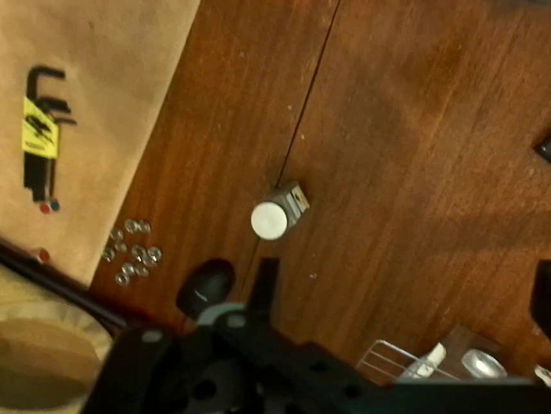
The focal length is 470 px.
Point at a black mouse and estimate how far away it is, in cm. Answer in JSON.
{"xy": [206, 288], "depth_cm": 64.4}
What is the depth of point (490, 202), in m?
0.578
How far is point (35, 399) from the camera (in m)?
0.645
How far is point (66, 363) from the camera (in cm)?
68.0
